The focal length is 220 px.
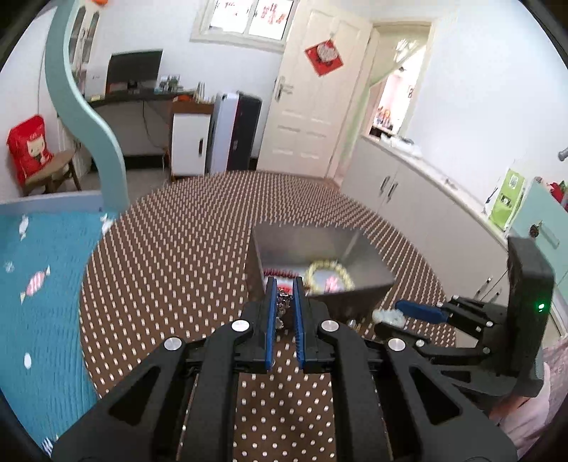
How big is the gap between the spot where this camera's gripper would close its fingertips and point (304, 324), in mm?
51

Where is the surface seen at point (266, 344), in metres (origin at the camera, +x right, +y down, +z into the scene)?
(-0.006, 0.041, 0.069)

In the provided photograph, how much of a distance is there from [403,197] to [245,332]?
3.800ft

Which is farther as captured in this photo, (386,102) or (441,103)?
(386,102)

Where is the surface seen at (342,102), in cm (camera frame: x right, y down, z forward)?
(61.9, -136.4, 200.6)

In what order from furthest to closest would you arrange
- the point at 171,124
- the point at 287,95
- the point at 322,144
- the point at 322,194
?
the point at 322,144, the point at 287,95, the point at 171,124, the point at 322,194

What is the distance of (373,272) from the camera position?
0.247m

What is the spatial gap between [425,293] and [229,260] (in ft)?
1.058

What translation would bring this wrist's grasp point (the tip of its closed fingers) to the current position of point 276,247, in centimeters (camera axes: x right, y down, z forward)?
(-0.9, -1.2, 13.2)

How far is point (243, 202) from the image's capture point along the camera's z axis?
392 mm

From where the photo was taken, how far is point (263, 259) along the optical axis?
0.269m

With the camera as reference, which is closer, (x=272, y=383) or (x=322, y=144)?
(x=272, y=383)

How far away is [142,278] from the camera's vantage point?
211mm

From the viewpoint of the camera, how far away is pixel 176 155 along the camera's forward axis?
54.52 inches

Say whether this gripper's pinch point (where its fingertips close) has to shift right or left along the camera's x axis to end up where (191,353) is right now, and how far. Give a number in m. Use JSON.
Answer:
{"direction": "left", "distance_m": 0.034}

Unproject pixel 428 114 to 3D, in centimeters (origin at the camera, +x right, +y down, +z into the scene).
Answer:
(107.1, -85.2, 119.0)

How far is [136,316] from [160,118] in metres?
2.109

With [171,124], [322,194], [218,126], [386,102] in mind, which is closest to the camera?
[322,194]

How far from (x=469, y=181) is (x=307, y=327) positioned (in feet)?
4.988

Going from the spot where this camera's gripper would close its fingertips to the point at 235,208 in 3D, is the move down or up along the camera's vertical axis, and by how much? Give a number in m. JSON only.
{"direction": "up", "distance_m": 0.071}

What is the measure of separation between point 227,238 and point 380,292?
0.701ft

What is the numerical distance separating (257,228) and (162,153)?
2131 mm

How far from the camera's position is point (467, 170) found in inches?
39.21

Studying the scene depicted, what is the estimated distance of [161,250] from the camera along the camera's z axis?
0.836 ft

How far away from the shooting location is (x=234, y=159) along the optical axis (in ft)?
5.669

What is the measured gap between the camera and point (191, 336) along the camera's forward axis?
179 mm
